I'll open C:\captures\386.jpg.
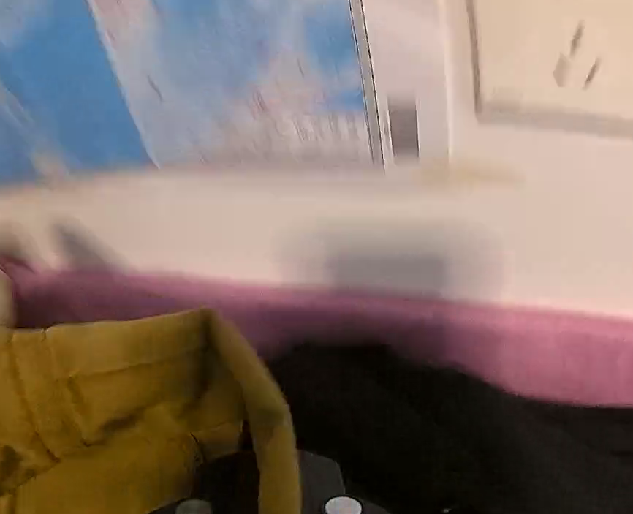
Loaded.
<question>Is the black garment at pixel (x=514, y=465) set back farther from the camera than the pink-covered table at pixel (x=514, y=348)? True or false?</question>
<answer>false</answer>
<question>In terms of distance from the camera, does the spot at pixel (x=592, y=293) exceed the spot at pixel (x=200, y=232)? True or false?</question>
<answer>false</answer>
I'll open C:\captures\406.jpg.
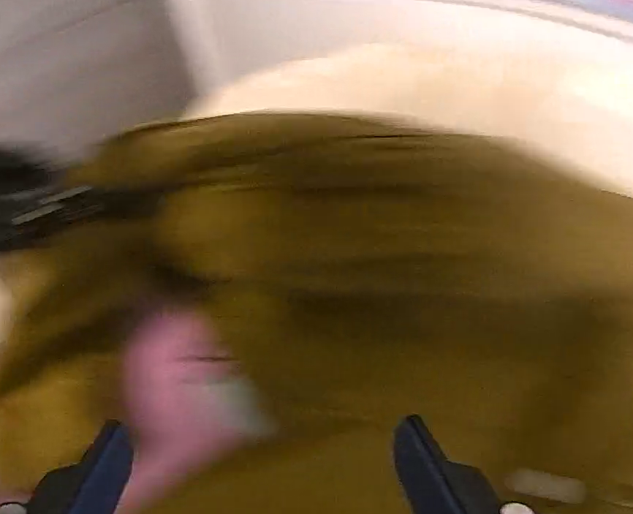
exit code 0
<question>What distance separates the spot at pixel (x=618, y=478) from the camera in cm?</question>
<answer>around 12.1 centimeters</answer>
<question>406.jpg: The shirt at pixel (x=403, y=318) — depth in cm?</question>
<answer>around 20.0 centimeters</answer>
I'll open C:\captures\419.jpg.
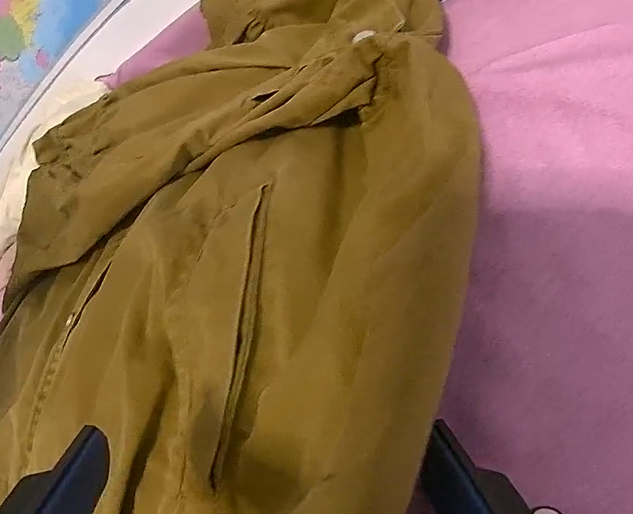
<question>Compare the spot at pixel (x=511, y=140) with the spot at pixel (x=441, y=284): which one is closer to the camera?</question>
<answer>the spot at pixel (x=441, y=284)</answer>
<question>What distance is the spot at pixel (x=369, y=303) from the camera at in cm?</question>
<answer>around 12.5 centimeters</answer>
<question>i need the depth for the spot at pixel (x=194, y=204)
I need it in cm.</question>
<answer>around 21.6 centimeters</answer>
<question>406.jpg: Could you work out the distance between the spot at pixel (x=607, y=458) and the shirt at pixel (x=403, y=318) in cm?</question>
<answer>around 10.9 centimeters</answer>
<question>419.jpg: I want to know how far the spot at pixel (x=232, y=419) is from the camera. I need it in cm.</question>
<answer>around 13.1 centimeters</answer>
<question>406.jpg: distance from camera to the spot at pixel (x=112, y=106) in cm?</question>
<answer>around 128.8 centimeters</answer>
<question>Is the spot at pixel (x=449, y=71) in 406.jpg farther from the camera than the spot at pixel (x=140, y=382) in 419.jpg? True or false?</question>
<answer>true</answer>
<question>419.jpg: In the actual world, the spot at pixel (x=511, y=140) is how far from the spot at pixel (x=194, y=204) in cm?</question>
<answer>around 14.9 centimeters</answer>
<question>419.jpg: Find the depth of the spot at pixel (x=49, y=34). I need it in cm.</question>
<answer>around 52.7 centimeters</answer>
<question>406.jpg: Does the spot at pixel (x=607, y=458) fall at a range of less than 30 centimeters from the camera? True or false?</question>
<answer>true</answer>
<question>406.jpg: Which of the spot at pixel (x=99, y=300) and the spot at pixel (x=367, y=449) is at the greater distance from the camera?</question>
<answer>the spot at pixel (x=99, y=300)</answer>
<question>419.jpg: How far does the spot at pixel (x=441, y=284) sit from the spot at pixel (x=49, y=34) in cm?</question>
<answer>around 68.4 centimeters</answer>
